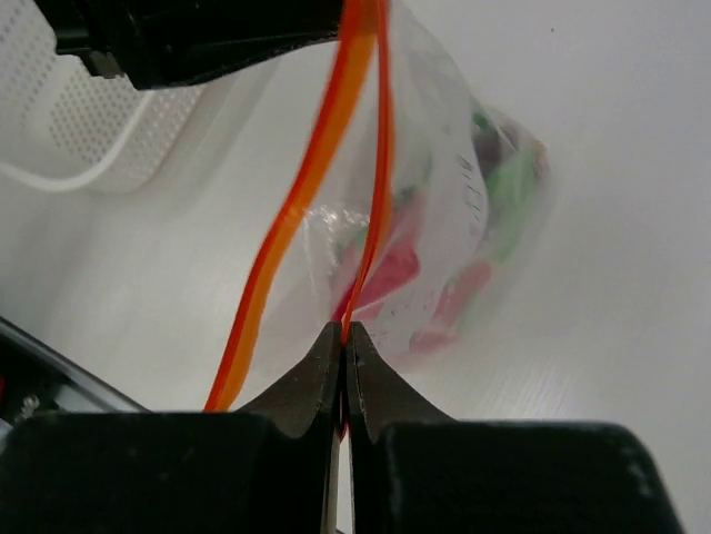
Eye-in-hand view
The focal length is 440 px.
Guess how far the spot at x=122, y=149 is from the lens. Round it.
Answer:
approx. 0.40m
depth from camera for the spot at x=87, y=260
Round it.
Answer:
approx. 0.48m
Taking 0.9m as the threshold, is the spot at x=157, y=352 beyond it from the camera? Answer yes or no.
Answer:
no
Of the spot at x=167, y=296 and the spot at x=321, y=357, which is a longer way from the camera?
Answer:
the spot at x=167, y=296
